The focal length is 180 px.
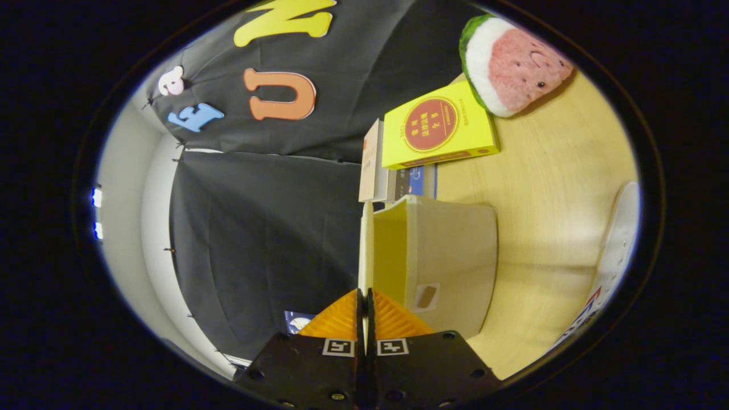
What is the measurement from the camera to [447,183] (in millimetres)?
370

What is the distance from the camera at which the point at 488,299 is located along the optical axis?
21.0 cm

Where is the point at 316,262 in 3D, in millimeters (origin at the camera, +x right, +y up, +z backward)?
(-313, -352, -1004)

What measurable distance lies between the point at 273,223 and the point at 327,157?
0.524 metres

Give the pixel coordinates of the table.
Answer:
[547, 188]

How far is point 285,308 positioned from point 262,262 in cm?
39.4

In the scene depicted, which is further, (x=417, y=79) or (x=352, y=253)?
(x=352, y=253)

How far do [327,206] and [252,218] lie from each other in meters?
0.469

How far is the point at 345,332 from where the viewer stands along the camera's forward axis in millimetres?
75

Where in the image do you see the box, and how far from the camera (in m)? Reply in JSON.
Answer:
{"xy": [450, 256], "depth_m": 0.194}

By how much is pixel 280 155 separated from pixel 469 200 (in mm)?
976

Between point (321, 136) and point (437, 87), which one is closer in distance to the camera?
point (437, 87)

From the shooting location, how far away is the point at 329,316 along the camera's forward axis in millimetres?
92

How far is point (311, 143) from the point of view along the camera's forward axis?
2.686 feet

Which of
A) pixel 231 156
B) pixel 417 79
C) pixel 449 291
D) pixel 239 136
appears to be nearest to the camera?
pixel 449 291

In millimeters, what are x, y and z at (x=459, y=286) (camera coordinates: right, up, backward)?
(113, -111, -191)

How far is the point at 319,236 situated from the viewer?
3.271 ft

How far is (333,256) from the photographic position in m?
1.019

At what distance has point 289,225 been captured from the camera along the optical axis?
963 mm
